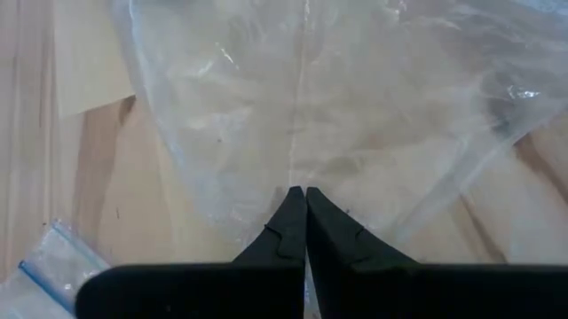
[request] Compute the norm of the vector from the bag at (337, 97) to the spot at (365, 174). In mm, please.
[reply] approx 35 mm
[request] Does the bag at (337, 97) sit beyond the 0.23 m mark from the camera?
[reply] No
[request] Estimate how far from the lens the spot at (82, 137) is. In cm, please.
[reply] The depth is 12.6 cm.
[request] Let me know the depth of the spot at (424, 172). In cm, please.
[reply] The spot at (424, 172) sits about 10.8 cm away.
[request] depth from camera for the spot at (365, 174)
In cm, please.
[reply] Depth: 11.3 cm.
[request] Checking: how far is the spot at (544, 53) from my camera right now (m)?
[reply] Approximately 0.109 m.
